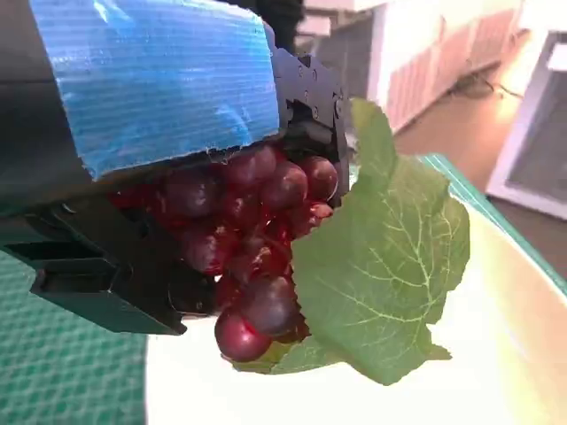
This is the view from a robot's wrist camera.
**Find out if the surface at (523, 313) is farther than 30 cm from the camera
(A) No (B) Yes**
A

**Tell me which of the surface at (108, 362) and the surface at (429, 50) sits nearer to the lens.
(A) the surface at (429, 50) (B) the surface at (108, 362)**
B

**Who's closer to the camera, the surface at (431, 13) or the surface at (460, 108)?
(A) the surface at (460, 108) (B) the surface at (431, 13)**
B

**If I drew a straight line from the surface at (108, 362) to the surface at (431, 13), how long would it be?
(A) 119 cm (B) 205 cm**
B

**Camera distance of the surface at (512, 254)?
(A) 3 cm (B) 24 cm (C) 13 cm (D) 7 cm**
B

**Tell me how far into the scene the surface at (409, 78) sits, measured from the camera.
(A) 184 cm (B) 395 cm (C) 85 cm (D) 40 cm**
A

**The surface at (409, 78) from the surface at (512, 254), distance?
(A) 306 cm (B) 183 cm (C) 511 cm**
B

